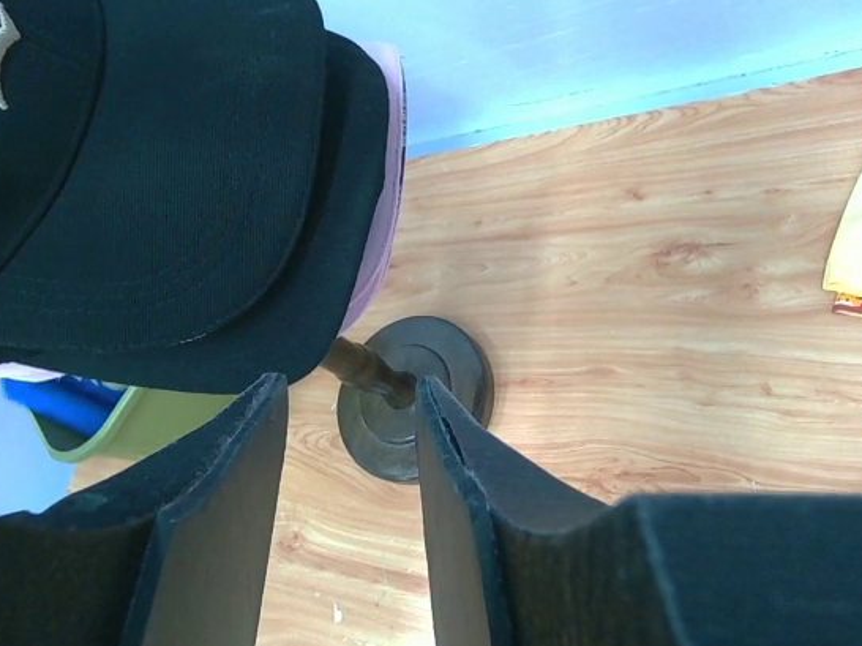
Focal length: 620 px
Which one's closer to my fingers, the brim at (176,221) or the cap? the brim
